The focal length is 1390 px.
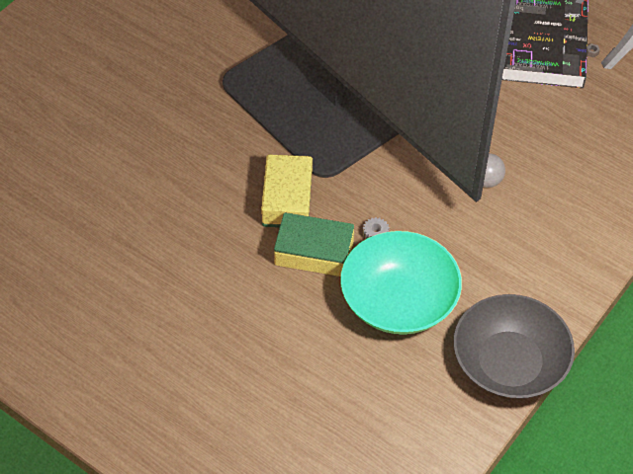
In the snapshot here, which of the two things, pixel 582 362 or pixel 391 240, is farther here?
pixel 582 362

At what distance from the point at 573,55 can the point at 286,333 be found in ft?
1.825

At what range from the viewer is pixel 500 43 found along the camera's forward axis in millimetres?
1399

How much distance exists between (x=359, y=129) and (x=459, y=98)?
26.9 cm

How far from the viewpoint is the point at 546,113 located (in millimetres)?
1798

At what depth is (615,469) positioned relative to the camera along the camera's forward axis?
2467mm

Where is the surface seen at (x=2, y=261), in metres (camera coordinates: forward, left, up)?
(1.657, 0.374, -0.029)

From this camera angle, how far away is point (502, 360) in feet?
5.181

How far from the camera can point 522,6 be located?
6.156 feet

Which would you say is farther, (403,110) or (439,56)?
(403,110)

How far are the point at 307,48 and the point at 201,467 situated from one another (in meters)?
0.554

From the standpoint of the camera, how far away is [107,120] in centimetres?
178.4

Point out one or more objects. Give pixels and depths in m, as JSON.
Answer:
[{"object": "bowl", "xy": [401, 281], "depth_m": 1.640}, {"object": "monitor", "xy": [391, 69], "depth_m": 1.603}]

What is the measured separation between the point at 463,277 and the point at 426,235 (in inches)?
2.90

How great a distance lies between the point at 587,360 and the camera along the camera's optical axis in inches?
102.16

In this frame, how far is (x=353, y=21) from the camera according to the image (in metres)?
1.611

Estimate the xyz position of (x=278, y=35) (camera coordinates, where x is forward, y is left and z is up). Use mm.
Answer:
(1873, 51, 272)

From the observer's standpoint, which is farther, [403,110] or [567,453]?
[567,453]
